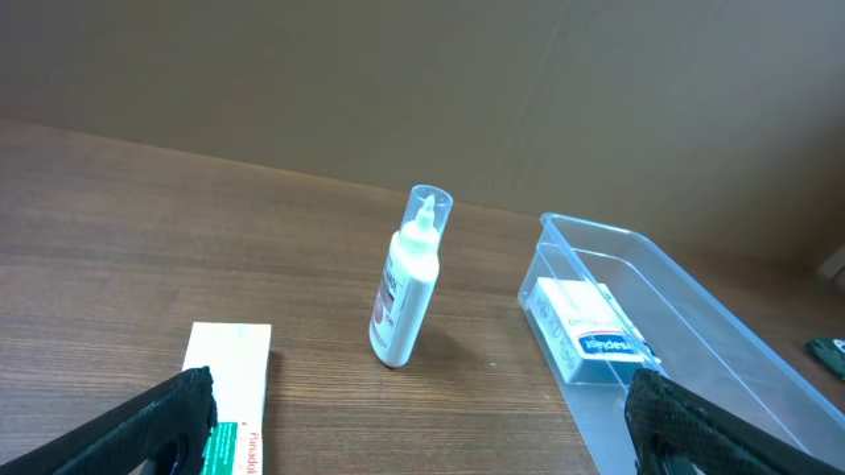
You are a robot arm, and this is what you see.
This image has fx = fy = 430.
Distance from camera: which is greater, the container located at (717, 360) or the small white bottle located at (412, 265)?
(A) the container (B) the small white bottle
(A)
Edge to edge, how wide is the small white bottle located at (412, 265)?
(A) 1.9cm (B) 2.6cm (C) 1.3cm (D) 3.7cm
(D)
